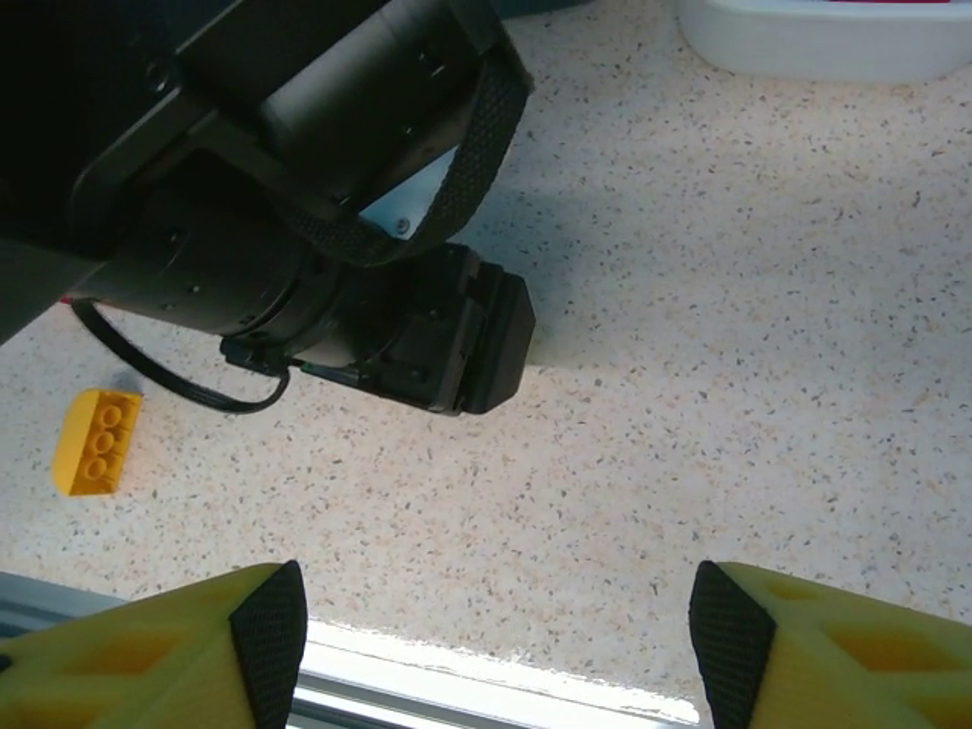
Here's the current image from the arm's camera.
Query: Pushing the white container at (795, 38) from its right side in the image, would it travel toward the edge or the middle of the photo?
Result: the middle
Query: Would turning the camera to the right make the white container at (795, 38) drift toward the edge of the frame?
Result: no
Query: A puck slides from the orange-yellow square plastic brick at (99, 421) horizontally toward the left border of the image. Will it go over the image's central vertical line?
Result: no
